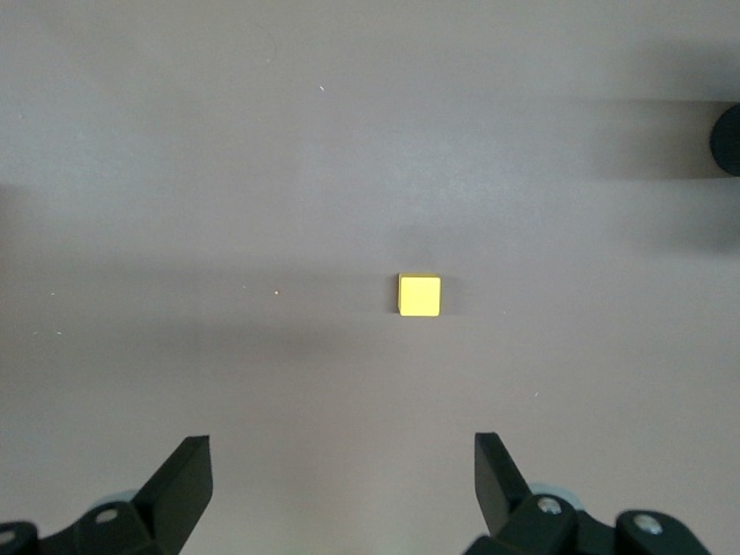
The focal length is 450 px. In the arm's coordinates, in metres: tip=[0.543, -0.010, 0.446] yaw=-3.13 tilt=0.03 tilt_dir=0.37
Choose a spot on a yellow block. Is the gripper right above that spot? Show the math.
Yellow block: pixel (420, 289)
Spot straight below the gripper: (370, 281)
Error right in the picture ~ 0.064 m
Error up in the picture ~ -0.004 m
Picture right, in the arm's axes = (cos(yaw), sin(yaw)) = (cos(-3.13), sin(-3.13)) = (-1.000, -0.012)
Picture up, in the arm's axes = (-sin(yaw), cos(yaw)) = (0.012, -1.000)
Move = error right * picture right + error up * picture up = 0.064 * (-1.000, -0.012) + (-0.004) * (0.012, -1.000) = (-0.064, 0.003) m
Goal = tip + move = (0.543, -0.010) + (-0.064, 0.003) = (0.479, -0.007) m
Distance to move = sqrt((-0.064)**2 + 0.003**2) = 0.064 m
Lined up (within 0.02 m)? 0.064 >= 0.02, so no
